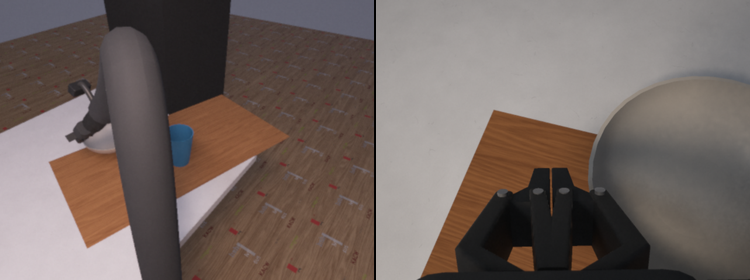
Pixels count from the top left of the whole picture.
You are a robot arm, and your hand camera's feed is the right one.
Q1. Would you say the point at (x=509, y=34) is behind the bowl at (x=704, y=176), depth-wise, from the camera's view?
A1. yes

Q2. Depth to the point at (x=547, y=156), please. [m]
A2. Around 0.272 m.

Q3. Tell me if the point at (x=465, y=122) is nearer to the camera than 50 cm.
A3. yes

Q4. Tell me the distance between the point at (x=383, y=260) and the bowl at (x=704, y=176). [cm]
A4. ~27.5 cm

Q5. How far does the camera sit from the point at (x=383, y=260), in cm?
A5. It's 24.3 cm away.

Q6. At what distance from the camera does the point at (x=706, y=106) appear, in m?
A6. 0.256 m or so.

